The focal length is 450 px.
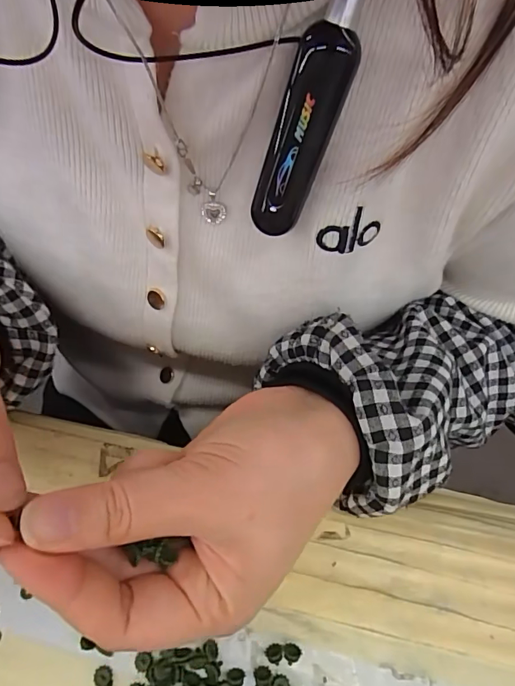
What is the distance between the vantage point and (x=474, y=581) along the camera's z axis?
0.620 ft

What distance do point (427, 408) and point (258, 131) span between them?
125 mm

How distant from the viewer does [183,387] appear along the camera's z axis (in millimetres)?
297

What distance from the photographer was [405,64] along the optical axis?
0.497ft

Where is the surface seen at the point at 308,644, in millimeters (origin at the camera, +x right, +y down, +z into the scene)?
(21, 124, 185)

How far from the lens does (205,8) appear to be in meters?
0.152

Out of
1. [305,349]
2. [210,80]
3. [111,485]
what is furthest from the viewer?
[305,349]

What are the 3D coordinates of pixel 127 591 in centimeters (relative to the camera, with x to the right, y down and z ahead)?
(-4.2, 8.1, 14.7)

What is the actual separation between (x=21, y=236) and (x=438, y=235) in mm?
206

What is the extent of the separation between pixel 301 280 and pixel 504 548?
5.80 inches

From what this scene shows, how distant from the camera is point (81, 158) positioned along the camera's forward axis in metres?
0.198

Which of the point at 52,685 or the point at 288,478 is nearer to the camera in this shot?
the point at 288,478

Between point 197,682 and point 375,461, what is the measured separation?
11.3cm

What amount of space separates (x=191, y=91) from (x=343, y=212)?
0.075 meters

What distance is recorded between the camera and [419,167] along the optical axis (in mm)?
171

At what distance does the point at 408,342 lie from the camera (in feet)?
0.704

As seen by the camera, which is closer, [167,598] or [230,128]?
[167,598]

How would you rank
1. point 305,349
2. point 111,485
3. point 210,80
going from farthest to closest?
point 305,349
point 210,80
point 111,485

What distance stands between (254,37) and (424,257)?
0.360ft

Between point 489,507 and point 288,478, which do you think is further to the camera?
point 489,507

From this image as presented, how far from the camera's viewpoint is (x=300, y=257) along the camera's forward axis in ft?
0.647

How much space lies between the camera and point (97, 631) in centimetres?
13.7

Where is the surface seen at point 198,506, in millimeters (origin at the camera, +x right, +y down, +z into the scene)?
(-19, 52, 144)
